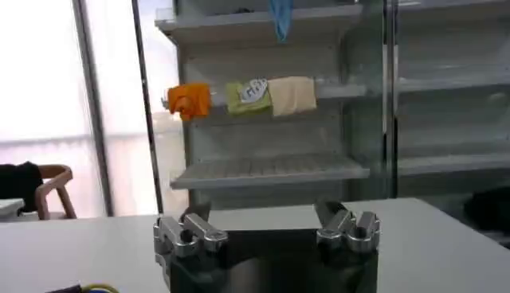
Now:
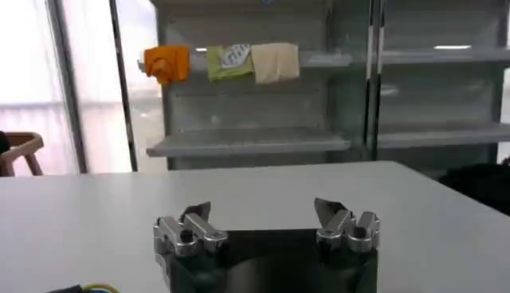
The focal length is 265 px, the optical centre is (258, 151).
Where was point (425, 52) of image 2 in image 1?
[440, 78]
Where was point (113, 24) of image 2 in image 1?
[141, 67]
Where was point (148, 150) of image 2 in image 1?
[171, 182]
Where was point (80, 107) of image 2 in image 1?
[105, 139]
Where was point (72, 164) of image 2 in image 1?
[99, 196]
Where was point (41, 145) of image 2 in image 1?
[71, 177]
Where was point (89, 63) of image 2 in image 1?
[115, 99]
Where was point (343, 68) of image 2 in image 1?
[359, 96]
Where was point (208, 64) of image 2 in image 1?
[228, 99]
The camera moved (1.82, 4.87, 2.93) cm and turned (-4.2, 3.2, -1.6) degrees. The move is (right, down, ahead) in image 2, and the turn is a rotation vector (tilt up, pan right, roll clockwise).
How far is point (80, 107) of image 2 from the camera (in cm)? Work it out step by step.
In image 1: (105, 139)
Lens distortion: small
Corrected for the turn = (105, 139) rotated by (4.2, -3.2, 1.6) degrees = (84, 114)
Parallax in y = 114 - 107 = 7 px, too small to triangulate
Estimated depth ~ 172.1 cm
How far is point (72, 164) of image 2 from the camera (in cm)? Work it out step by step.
In image 1: (99, 196)
Lens distortion: small
Corrected for the turn = (99, 196) rotated by (4.2, -3.2, 1.6) degrees = (79, 173)
Parallax in y = 173 - 164 = 9 px, too small to triangulate
Estimated depth ~ 182.0 cm
